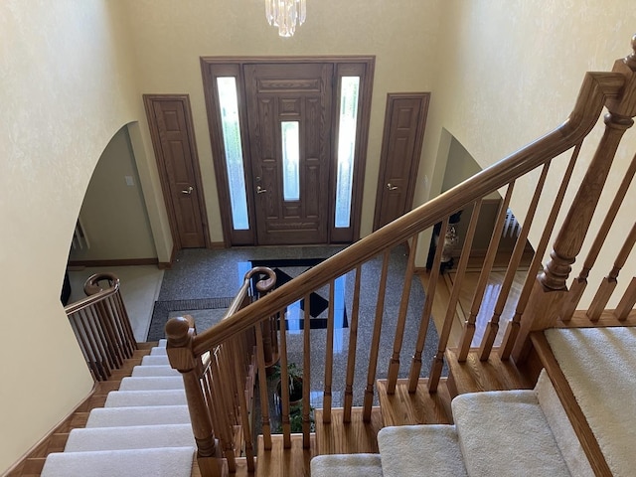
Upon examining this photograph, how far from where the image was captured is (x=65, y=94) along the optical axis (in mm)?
2941

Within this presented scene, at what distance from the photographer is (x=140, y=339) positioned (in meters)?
4.62

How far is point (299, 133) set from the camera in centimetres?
500

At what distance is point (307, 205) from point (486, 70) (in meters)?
2.76

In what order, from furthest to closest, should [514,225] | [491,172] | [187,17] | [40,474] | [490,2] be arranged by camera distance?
[514,225], [187,17], [490,2], [40,474], [491,172]

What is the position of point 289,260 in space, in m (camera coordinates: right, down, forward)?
(-0.36, 0.28, 5.70)

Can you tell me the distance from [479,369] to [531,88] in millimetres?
1847

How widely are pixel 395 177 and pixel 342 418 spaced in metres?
3.90

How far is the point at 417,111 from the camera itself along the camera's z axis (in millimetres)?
4848

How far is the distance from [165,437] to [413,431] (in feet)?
4.64

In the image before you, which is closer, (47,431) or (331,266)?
(331,266)

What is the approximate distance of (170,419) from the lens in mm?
2643

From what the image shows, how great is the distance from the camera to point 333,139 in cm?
504

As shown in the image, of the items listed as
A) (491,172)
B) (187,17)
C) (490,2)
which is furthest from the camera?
(187,17)

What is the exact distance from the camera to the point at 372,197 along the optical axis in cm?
550

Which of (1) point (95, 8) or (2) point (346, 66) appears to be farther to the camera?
(2) point (346, 66)

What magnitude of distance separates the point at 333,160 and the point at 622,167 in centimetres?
341

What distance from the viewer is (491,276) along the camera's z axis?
5574 millimetres

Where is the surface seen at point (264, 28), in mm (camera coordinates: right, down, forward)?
(-507, -2003, 4293)

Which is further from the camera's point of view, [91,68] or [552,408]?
[91,68]

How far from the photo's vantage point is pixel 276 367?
4180 mm

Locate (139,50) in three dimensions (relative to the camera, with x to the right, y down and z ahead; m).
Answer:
(-1.71, -1.80, 4.32)

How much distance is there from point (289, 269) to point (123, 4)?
3232 millimetres
